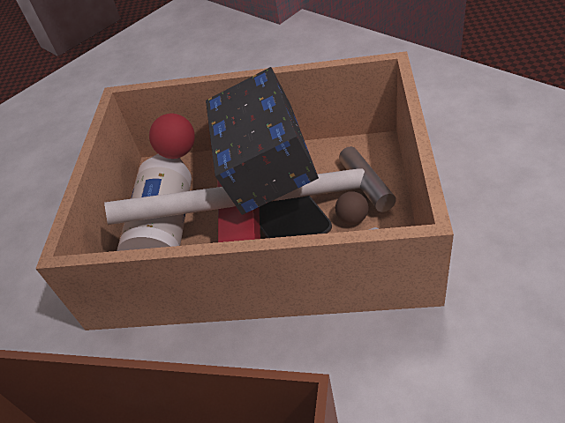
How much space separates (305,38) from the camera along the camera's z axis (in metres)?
0.978

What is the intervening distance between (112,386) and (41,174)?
50.2 cm

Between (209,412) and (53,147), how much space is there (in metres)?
0.587

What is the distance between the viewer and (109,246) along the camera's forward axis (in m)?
0.680

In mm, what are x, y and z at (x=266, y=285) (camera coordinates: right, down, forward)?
(-16, 74, 559)

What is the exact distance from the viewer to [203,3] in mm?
1123

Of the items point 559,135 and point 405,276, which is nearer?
point 405,276

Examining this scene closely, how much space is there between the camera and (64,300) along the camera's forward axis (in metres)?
0.583

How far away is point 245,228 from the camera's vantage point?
0.628 m

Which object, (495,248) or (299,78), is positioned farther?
(299,78)

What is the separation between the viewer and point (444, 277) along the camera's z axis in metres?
0.545

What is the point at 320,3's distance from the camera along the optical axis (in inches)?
42.58

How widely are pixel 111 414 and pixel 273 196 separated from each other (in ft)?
0.874

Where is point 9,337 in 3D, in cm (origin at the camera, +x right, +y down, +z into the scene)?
(-31.6, 14.6, 64.0)

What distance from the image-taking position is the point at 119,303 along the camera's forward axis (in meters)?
0.587

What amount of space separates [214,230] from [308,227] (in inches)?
5.01
